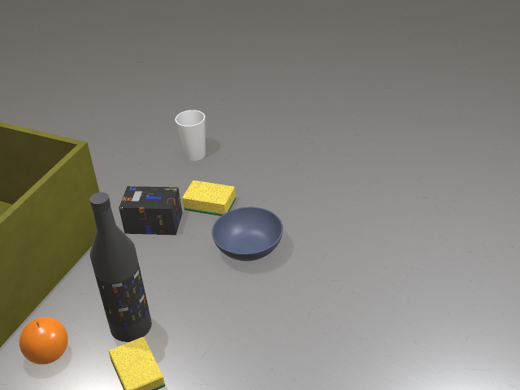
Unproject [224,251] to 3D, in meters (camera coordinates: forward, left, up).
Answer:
(1.476, 0.068, -0.109)

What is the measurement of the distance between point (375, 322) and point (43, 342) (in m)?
0.579

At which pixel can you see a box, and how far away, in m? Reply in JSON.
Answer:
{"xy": [151, 210], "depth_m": 1.553}

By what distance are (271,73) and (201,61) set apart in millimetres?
217

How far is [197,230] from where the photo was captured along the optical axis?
1597mm

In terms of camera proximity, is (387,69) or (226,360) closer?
(226,360)

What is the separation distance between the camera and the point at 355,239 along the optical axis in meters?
1.545

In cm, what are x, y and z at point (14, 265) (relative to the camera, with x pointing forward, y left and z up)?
(136.4, 43.8, -12.5)

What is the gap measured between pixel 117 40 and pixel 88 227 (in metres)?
0.922

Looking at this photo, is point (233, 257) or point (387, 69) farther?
point (387, 69)

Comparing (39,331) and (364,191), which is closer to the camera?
(39,331)

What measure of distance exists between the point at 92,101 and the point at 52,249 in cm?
67.7

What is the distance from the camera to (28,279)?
55.50 inches

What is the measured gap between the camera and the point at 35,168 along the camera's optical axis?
1585 mm

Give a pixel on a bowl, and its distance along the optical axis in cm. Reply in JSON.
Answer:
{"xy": [247, 233], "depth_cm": 157.1}

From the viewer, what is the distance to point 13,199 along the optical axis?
5.533 feet

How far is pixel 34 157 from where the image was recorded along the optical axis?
5.127ft

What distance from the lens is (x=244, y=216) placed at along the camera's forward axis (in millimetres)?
1573

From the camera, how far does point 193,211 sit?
64.78 inches
